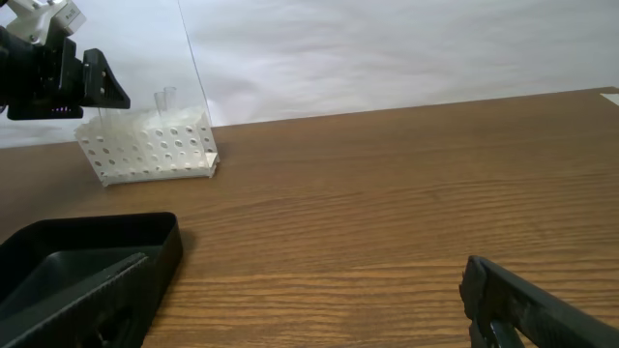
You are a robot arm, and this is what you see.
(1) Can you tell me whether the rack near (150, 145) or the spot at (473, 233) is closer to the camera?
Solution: the spot at (473, 233)
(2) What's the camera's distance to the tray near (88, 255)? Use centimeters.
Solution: 35.8 cm
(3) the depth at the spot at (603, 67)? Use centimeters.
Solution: 57.0 cm
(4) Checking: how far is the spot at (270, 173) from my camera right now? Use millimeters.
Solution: 471 mm
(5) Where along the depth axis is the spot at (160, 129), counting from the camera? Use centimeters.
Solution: 43.9 cm
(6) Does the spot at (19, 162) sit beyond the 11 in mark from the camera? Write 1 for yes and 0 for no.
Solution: 1
